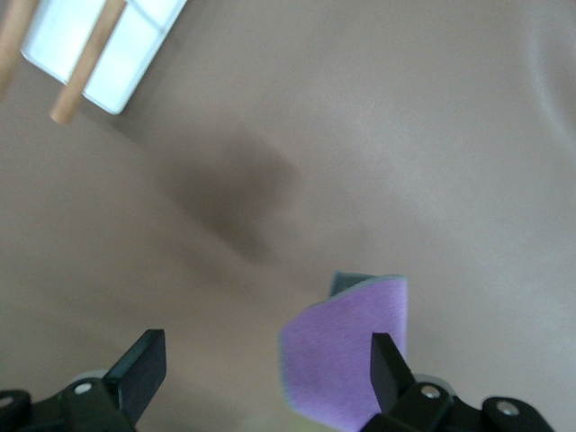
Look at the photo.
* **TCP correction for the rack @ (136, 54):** left by 15.4 centimeters; up by 21.9 centimeters
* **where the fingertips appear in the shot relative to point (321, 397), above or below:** above
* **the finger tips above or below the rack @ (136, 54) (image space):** below
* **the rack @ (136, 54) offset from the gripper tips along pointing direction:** 22.2 centimeters
